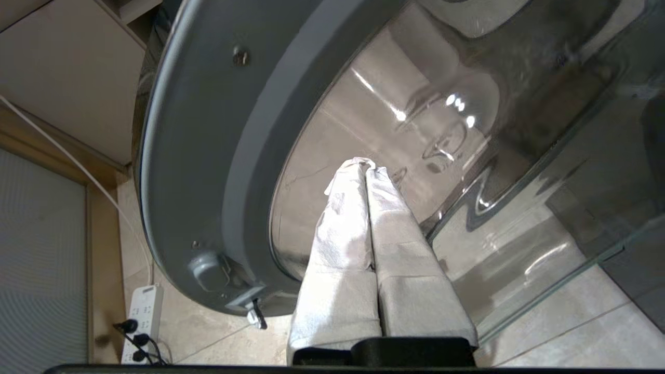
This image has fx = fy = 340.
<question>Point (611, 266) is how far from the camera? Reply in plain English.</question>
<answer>Point (611, 266) sits 27.6 inches from the camera.</answer>
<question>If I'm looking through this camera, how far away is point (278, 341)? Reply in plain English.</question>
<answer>From where the picture was taken, point (278, 341) is about 41.0 inches away.</answer>
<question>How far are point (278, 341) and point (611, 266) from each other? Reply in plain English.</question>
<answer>distance from point (278, 341) to point (611, 266) is roughly 34.5 inches</answer>
